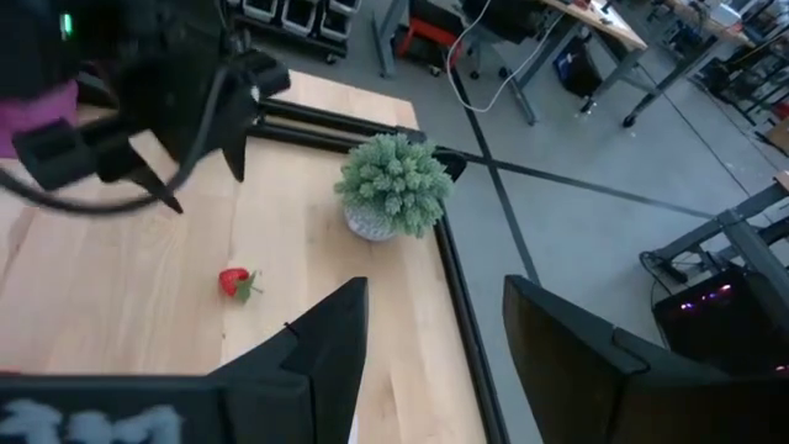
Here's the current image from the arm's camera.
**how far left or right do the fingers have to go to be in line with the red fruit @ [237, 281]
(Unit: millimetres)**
left 184 mm

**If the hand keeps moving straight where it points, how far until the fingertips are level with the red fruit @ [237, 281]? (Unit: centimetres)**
28.7 cm

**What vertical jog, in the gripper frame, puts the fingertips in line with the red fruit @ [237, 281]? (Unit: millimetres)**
down 155 mm

